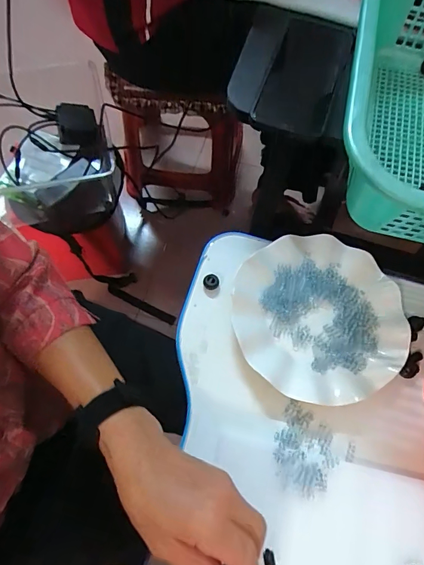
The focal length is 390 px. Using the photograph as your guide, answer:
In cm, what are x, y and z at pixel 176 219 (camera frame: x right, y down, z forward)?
(-11.9, -21.2, 130.5)

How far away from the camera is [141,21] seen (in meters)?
0.698

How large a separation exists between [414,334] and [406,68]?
0.988ft

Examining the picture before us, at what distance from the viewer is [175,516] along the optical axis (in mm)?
276

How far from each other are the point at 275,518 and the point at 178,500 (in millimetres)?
125

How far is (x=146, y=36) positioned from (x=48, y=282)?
0.539 m

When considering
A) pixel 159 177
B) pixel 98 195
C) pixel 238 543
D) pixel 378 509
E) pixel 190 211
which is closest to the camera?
pixel 238 543

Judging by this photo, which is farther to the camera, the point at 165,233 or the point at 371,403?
the point at 165,233

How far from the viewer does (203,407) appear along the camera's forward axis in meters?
0.399

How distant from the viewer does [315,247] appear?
445 mm

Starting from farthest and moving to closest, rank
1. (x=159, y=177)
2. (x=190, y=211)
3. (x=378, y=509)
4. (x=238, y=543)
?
(x=190, y=211), (x=159, y=177), (x=378, y=509), (x=238, y=543)

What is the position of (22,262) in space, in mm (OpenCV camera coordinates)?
(-177, -19, 363)

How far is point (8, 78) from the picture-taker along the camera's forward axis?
2.531 feet

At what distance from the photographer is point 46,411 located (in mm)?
468

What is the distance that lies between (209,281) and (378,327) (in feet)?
0.619

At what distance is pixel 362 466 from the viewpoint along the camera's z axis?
37.6 centimetres

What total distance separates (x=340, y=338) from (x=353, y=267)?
0.086 m

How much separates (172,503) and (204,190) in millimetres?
1021

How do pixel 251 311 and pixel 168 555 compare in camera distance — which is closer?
pixel 168 555

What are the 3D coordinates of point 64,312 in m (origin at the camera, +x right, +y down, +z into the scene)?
(-0.139, 0.028, 0.366)

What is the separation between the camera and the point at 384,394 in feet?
1.335

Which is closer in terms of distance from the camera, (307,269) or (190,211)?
(307,269)

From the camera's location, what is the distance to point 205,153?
1401 mm
